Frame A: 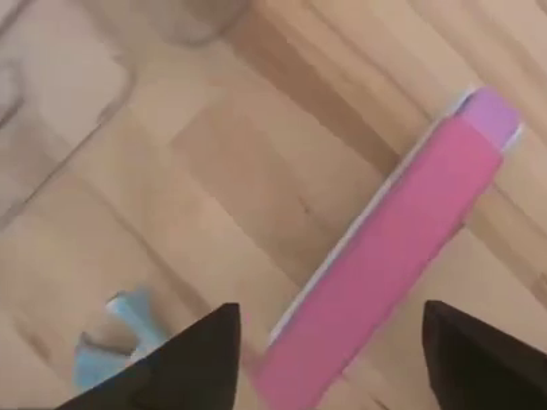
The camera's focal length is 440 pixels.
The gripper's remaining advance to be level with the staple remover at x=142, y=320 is twelve centimetres.
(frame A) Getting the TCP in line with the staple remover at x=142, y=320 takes ten centimetres to the left and seven centimetres down.
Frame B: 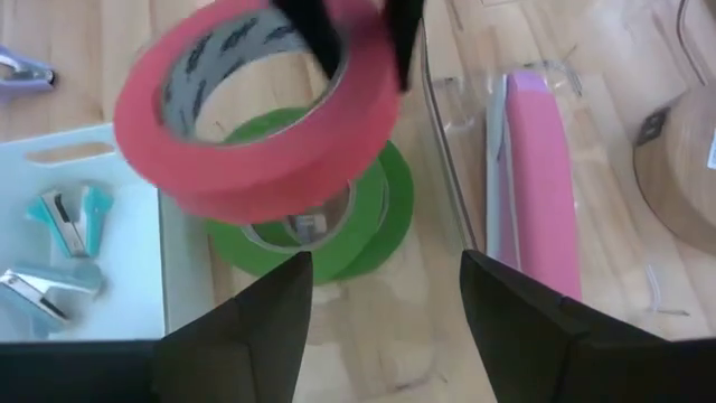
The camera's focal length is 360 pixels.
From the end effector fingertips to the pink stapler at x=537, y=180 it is sixteen centimetres.
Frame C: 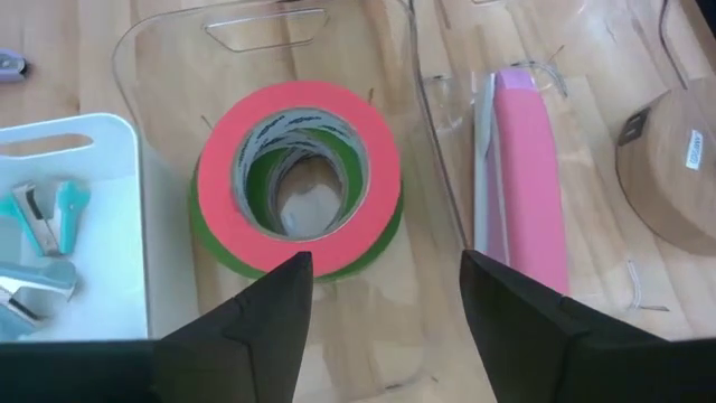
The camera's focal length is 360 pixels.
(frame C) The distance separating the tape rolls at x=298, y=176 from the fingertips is nineteen centimetres.
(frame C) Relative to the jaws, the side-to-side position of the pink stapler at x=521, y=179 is ten centimetres to the right.
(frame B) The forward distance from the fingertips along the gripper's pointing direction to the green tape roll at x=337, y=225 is fourteen centimetres.
